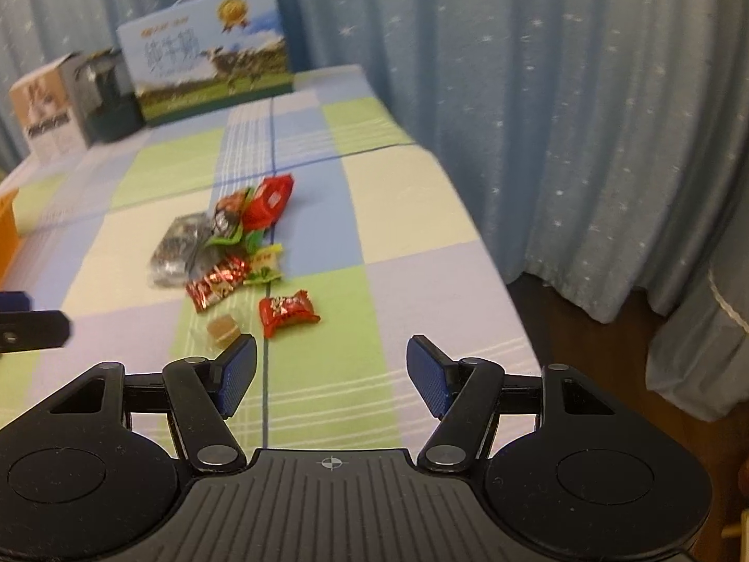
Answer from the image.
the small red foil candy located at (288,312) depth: 26 centimeters
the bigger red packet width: 3 centimeters
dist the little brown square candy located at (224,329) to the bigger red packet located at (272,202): 14 centimeters
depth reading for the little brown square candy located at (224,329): 26 centimeters
